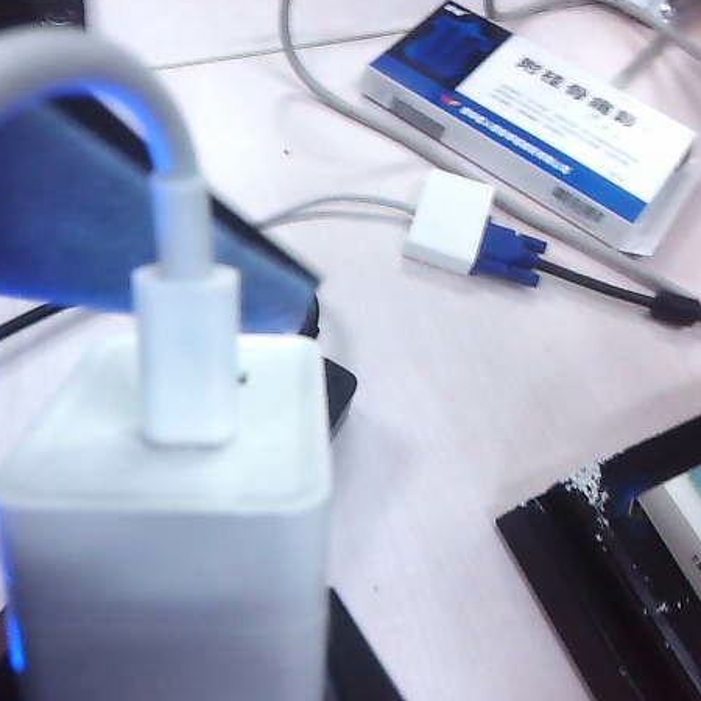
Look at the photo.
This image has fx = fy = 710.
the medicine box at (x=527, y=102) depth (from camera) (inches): 18
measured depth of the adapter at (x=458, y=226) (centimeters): 41
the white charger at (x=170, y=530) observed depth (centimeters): 7
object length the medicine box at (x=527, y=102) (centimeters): 20
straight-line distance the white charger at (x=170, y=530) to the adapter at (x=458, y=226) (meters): 0.37
